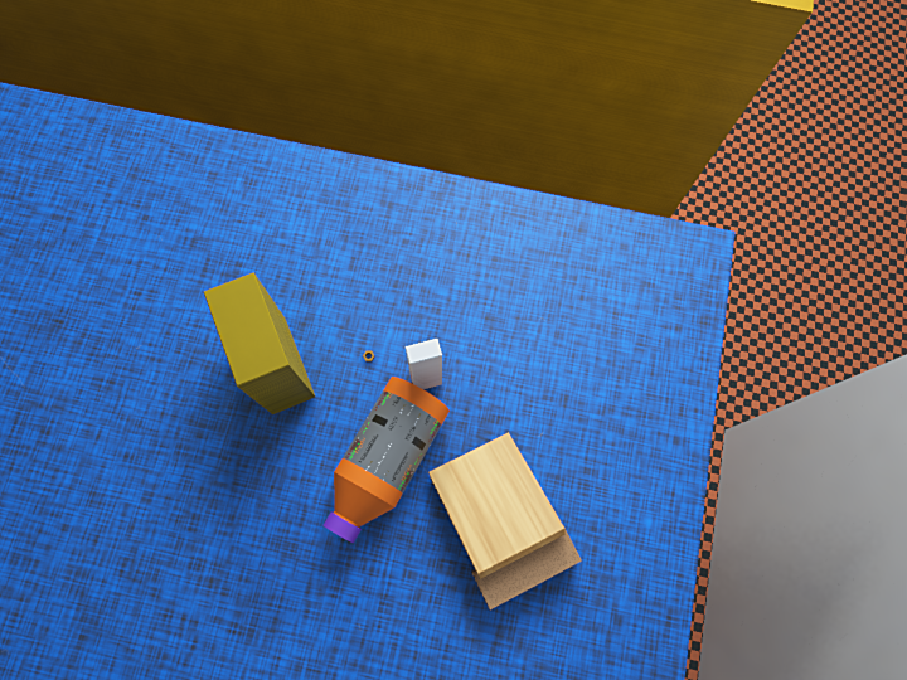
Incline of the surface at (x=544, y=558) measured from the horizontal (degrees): 0 deg
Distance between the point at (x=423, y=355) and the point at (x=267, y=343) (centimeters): 12.3 centimeters
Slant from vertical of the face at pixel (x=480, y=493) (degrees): 72 deg
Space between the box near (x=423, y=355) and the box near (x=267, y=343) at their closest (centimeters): 9.1 centimeters
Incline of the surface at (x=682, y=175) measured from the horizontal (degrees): 90 deg
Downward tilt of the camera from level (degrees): 73 deg
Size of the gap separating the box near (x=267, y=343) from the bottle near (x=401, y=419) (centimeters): 5.8 centimeters
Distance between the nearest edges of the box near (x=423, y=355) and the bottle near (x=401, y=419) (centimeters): 0.5 centimeters
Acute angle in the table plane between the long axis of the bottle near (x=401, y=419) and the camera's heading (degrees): 26 deg
